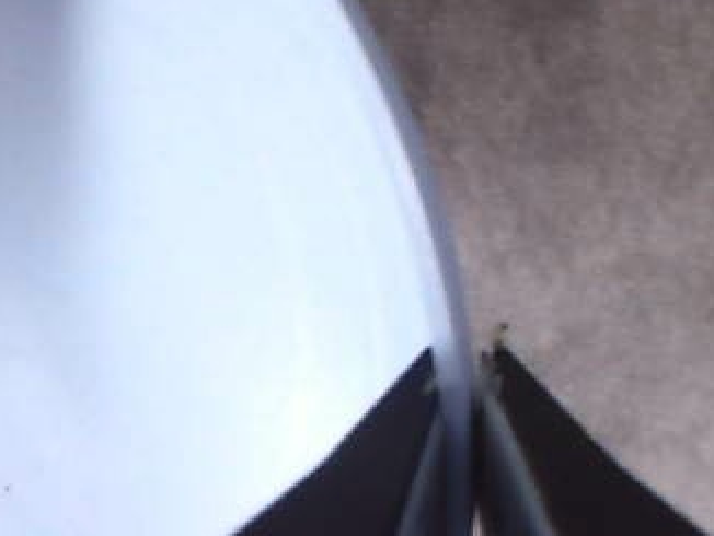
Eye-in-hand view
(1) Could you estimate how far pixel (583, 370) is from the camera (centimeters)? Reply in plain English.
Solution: The camera sees pixel (583, 370) at a depth of 23.0 cm.
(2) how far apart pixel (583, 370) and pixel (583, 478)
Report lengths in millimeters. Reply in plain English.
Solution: Pixel (583, 478) lies at a distance from pixel (583, 370) of about 139 mm.
